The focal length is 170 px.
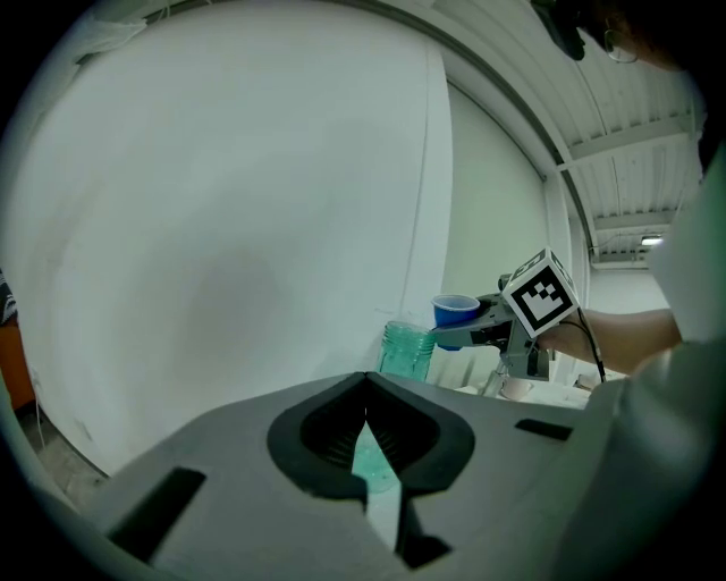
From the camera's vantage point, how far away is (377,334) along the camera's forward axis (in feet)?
1.01

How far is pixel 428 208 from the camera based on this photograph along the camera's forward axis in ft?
1.11

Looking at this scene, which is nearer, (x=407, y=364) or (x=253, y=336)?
(x=407, y=364)

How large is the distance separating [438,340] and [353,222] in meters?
0.24

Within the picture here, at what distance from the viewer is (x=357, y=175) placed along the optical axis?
0.29 metres

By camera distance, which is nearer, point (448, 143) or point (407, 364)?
point (407, 364)

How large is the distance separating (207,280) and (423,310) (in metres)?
0.40

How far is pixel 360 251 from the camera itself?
29.3 cm

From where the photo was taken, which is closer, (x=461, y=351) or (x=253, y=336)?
(x=253, y=336)

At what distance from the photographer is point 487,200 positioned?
0.64 m

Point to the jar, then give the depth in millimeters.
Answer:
[407,346], 177 millimeters

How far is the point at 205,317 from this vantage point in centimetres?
21.3

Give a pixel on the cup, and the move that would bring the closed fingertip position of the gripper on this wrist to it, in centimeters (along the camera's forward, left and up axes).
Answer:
(454, 310), offset (11.0, -11.8, 2.5)

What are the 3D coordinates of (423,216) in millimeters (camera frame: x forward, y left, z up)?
(335, -128, 156)

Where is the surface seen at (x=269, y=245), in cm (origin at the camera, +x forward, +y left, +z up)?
(24.5, 14.7, 6.9)

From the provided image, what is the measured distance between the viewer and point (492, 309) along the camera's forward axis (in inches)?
7.91

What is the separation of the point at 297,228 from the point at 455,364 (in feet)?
2.24

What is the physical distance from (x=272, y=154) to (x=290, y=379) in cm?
39.4

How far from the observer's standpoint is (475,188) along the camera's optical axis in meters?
0.61
